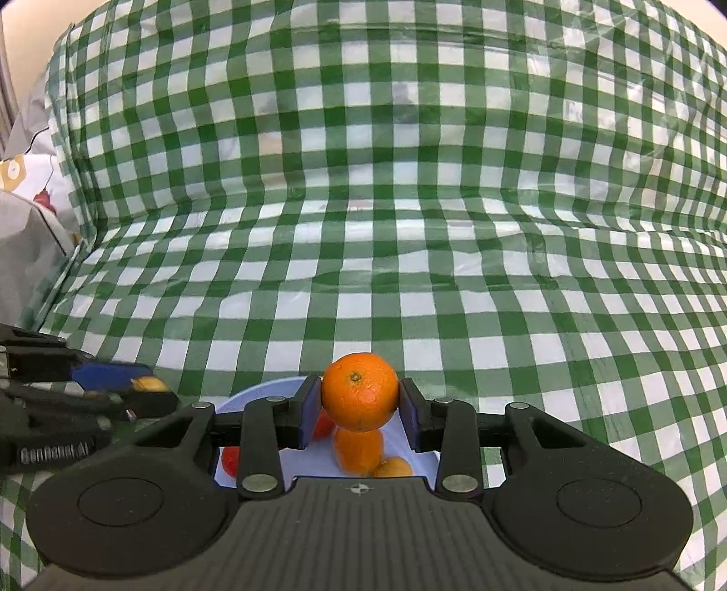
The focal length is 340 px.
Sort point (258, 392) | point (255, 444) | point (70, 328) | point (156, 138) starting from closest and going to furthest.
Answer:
point (255, 444)
point (258, 392)
point (70, 328)
point (156, 138)

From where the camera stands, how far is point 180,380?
28.9 centimetres

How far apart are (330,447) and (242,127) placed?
41.4 cm

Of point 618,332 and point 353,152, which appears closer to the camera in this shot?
point 618,332

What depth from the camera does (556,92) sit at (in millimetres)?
344

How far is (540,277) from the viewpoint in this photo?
0.352 meters

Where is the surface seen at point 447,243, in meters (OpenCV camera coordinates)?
(0.102, -0.072, 0.384)

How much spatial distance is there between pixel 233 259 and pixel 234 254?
1.0 cm

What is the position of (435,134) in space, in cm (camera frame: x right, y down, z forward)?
(10.1, -22.9, 40.7)

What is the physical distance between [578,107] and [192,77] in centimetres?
54.2

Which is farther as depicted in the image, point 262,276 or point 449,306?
point 262,276

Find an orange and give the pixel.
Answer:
(359, 391)

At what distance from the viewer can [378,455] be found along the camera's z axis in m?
0.218

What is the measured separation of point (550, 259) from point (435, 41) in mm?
316

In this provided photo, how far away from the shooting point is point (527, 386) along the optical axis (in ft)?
0.881

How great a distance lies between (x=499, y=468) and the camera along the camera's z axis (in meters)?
0.214

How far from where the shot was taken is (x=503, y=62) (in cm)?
33.5

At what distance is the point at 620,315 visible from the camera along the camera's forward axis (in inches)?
12.10
